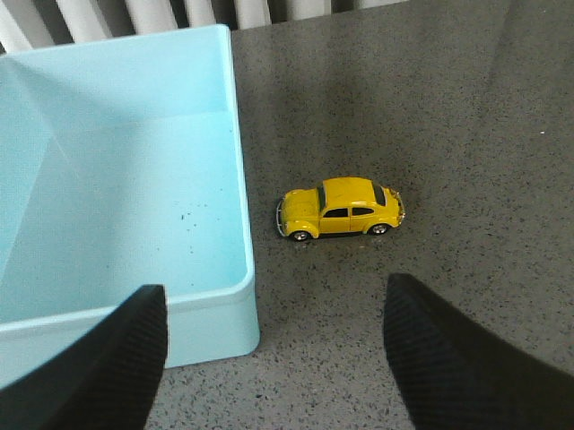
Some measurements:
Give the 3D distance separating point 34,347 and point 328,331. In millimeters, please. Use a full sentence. Taking depth into account, point 34,347 and point 328,331 are 194 millimetres apart.
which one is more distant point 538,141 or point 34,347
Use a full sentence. In this photo, of point 538,141 and point 34,347, the more distant one is point 538,141.
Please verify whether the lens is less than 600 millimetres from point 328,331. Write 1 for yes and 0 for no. 1
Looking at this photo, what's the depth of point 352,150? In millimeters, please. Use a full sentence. Looking through the camera, point 352,150 is about 464 millimetres away.
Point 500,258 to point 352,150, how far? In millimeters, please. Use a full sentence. Taking depth into account, point 500,258 and point 352,150 are 177 millimetres apart.
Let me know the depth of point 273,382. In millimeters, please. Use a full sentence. Relative to the camera, point 273,382 sits at a depth of 311 millimetres.
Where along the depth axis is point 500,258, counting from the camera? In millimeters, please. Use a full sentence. Point 500,258 appears at a camera distance of 362 millimetres.
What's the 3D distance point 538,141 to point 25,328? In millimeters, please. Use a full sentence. The distance from point 538,141 to point 25,328 is 463 millimetres.
